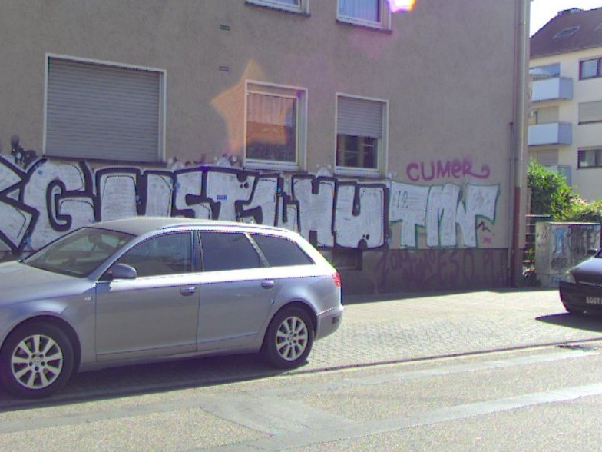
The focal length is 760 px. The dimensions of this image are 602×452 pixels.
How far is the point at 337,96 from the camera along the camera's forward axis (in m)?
14.7

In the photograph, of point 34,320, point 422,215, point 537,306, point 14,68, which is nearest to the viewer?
point 34,320

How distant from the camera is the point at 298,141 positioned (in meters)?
14.0

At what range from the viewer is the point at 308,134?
1407 cm

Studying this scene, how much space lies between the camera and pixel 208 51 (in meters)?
12.6

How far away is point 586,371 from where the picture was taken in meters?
8.35

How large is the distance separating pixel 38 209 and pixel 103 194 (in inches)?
42.7

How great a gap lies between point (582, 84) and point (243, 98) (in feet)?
145

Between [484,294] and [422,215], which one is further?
[422,215]

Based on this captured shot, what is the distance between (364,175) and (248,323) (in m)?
7.81

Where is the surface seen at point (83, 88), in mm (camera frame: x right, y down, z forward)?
(-3303, -2023, 11102)

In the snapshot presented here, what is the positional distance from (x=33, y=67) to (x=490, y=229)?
35.8 feet

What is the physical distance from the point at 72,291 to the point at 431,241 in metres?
11.1

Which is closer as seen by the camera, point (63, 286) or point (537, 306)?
point (63, 286)

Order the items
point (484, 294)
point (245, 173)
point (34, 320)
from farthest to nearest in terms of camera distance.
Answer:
point (484, 294), point (245, 173), point (34, 320)

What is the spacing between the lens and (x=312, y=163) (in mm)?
14150

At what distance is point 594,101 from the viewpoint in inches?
2067

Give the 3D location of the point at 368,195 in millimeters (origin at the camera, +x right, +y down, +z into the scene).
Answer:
(1223, -568, 15158)

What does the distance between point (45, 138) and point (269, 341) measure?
5.06 meters

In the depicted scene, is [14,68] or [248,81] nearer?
[14,68]

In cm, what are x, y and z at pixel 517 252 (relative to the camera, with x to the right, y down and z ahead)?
(471, 57, 1846)

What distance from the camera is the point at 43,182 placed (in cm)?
1064

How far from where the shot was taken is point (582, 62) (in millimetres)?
53395
